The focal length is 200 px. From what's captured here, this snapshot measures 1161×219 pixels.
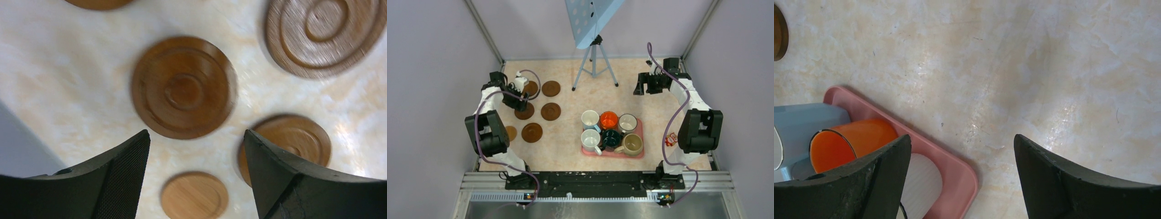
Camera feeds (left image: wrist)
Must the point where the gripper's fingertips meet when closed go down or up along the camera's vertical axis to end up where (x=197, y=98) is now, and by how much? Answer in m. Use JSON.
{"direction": "up", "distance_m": 0.031}

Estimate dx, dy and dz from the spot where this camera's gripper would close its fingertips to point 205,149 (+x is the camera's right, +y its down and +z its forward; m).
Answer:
(0.010, 0.029, 0.088)

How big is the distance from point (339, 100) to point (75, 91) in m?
0.289

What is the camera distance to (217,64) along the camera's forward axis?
0.197 meters

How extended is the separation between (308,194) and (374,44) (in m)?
0.207

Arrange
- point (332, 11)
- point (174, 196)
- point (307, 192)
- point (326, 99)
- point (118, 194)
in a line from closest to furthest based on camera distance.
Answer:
point (307, 192) → point (118, 194) → point (332, 11) → point (326, 99) → point (174, 196)

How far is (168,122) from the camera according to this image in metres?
0.216

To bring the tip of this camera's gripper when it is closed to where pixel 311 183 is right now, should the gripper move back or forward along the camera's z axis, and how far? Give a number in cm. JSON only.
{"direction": "back", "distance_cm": 8.5}

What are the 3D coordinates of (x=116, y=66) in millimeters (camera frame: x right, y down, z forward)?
(-82, -44, 200)

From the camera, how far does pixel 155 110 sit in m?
0.210

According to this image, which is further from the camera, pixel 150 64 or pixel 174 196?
pixel 174 196

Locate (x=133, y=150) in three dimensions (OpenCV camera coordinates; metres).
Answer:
(-0.035, 0.023, 0.109)

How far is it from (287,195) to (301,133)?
0.167 metres

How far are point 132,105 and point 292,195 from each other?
7.10 inches

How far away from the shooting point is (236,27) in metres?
0.188

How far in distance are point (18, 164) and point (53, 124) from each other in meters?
0.082

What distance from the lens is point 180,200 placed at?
25.8 cm

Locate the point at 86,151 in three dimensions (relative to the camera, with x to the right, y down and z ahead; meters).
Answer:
(-0.133, 0.050, 0.236)

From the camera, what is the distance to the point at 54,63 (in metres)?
0.198

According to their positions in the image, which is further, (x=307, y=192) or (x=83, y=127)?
(x=83, y=127)

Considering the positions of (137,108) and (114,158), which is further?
(137,108)

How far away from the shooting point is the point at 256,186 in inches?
4.70

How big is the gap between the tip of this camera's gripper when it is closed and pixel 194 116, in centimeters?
6.5

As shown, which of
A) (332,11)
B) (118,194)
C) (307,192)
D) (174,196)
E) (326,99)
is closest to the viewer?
(307,192)

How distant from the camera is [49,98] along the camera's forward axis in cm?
21.1

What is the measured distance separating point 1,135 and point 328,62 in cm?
37.0

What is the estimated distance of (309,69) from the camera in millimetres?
197
